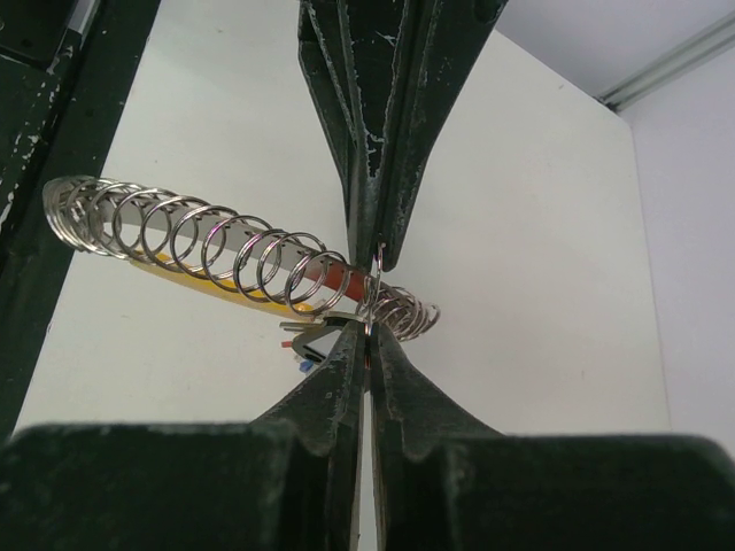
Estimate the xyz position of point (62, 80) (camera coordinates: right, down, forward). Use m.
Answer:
(-0.214, -0.137, 0.347)

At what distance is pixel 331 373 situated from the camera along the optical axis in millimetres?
100

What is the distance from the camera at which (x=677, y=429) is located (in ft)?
2.065

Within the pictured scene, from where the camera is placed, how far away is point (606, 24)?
0.726 m

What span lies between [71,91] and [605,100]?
0.814 metres

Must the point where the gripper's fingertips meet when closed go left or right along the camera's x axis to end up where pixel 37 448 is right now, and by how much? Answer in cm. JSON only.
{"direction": "left", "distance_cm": 2.2}

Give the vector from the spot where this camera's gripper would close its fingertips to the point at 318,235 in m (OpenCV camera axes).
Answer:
(-0.042, -0.051, 0.280)

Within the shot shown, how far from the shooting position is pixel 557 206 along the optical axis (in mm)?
638

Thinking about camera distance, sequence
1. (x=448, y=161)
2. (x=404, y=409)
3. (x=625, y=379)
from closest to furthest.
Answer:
(x=404, y=409) → (x=448, y=161) → (x=625, y=379)

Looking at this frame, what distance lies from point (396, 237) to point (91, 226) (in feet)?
0.278

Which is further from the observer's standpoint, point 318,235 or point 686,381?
point 686,381

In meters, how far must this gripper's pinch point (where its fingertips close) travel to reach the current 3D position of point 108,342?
0.242

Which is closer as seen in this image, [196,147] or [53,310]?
[53,310]

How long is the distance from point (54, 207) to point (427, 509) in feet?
0.458

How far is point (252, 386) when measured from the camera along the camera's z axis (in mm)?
364

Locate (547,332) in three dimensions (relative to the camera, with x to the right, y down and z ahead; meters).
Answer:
(0.205, 0.065, 0.560)

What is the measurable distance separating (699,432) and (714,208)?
0.300 meters

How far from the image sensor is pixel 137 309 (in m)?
0.336

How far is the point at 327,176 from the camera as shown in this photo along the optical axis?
453 millimetres

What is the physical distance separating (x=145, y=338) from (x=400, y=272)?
0.230 m

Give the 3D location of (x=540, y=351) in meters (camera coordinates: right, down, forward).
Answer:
(0.192, 0.085, 0.544)

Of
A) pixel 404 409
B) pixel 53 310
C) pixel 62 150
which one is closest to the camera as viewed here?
pixel 404 409

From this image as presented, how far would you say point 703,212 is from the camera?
678mm

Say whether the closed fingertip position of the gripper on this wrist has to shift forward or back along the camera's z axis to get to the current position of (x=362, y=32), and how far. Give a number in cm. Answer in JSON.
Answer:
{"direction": "back", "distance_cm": 3.4}

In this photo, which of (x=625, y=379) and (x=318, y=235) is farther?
(x=625, y=379)

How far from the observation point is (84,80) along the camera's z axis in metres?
0.363

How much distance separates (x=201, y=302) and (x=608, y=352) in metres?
0.499
